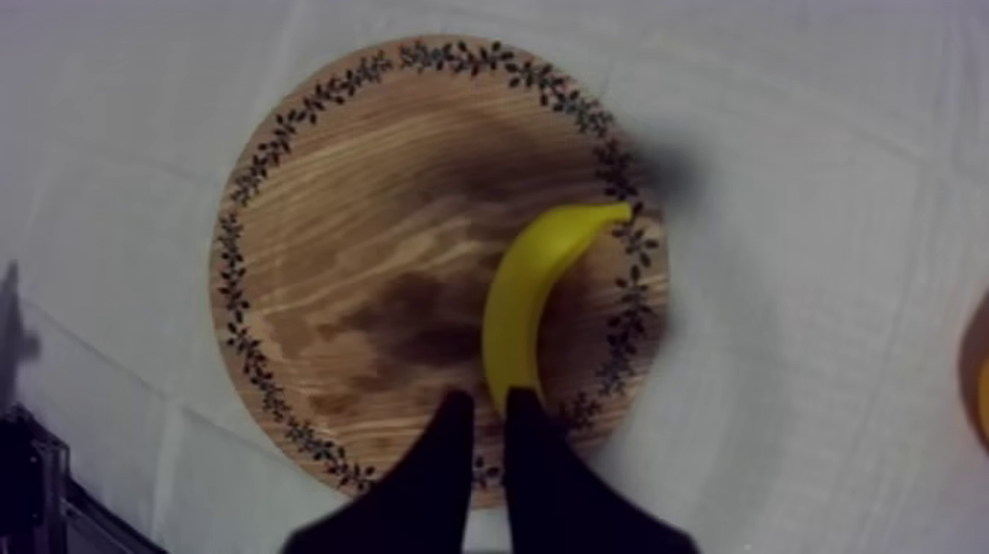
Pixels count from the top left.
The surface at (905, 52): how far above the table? Its height is 0.0 centimeters.
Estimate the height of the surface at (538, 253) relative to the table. Its height is 3.4 centimeters.
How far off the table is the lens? It's 34.1 centimeters up.
